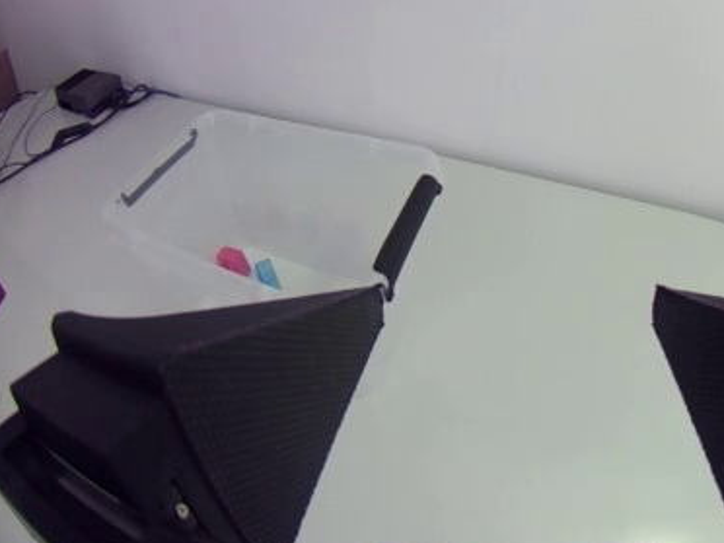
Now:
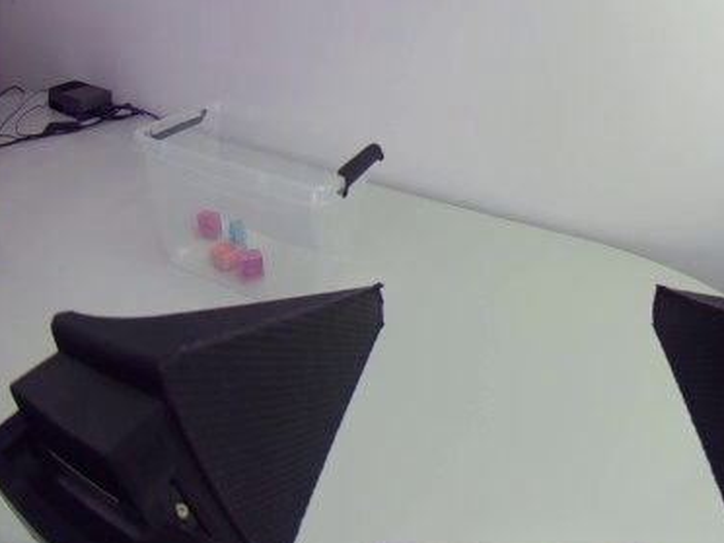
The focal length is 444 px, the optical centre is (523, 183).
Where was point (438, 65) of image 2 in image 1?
[506, 6]
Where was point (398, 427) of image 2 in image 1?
out of view
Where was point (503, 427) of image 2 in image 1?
[610, 528]
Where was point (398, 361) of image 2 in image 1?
[484, 451]
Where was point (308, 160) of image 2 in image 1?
[340, 182]
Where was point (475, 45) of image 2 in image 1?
out of view
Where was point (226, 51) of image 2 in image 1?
[234, 12]
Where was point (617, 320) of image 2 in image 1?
out of view
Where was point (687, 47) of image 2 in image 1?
out of view
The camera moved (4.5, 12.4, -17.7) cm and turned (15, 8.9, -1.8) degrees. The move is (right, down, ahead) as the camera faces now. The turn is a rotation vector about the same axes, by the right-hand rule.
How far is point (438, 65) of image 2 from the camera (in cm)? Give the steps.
Match in image 1: (506, 6)
Lens distortion: too large to triangulate
Depth ≈ 74.7 cm
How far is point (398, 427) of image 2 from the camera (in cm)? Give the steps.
Match in image 1: out of view, so can't triangulate
Depth ≈ 35.4 cm
